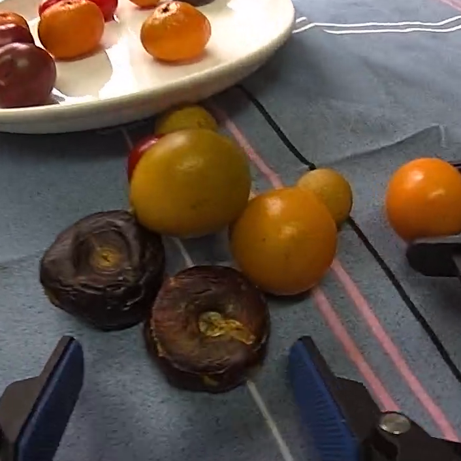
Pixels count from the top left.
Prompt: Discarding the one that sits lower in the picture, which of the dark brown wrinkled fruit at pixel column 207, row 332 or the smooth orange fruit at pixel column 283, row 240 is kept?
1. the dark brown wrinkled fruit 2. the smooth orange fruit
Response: 2

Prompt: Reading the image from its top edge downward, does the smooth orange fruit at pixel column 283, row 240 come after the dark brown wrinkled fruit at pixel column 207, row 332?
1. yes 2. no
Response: 2

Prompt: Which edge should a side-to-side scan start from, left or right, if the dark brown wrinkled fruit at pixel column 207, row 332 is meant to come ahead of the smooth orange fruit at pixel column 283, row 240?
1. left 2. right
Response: 1

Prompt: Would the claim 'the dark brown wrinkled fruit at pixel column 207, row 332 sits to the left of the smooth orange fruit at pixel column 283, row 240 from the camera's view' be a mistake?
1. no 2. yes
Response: 1

